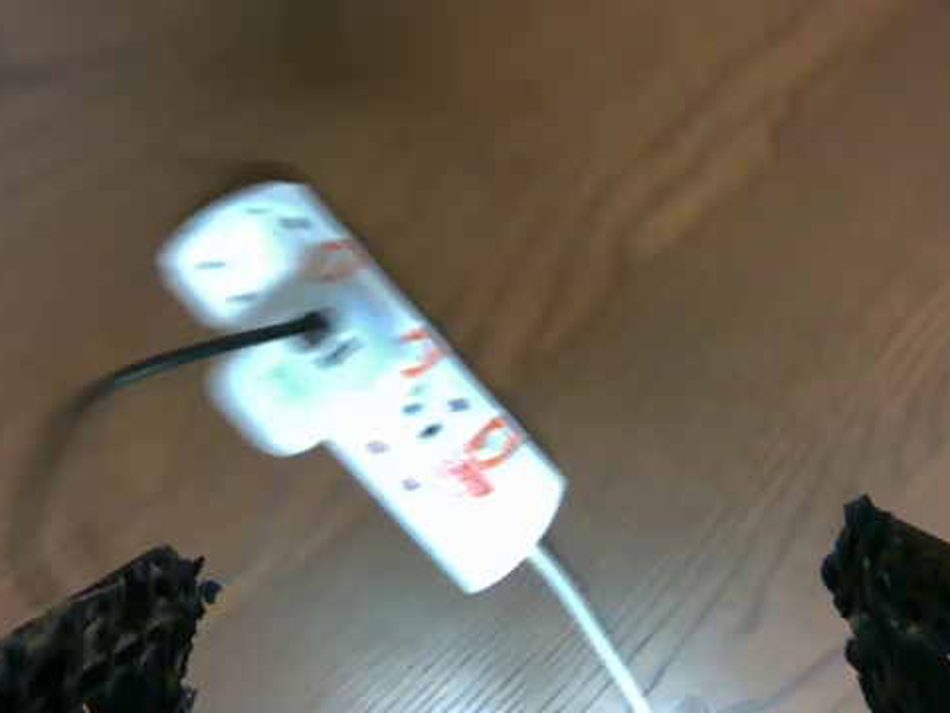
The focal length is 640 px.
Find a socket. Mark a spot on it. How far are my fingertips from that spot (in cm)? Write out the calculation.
Where the fingertips would meet: pixel (487, 589), depth ≈ 9.5 cm
Socket: pixel (373, 393), depth ≈ 27.9 cm
Forward = object depth - fingertip depth = 27.9 - 9.5 = 18.4 cm
Right of the fingertips ≈ -5.0 cm
Down from the fingertips ≈ -1.8 cm
Total distance = √(forward² + right² + down²) = √(18.4² + (-5.0)² + (-1.8)²) = 19.2 cm
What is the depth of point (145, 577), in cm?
8.4
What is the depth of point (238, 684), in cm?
30.0
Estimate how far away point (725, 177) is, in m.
0.337
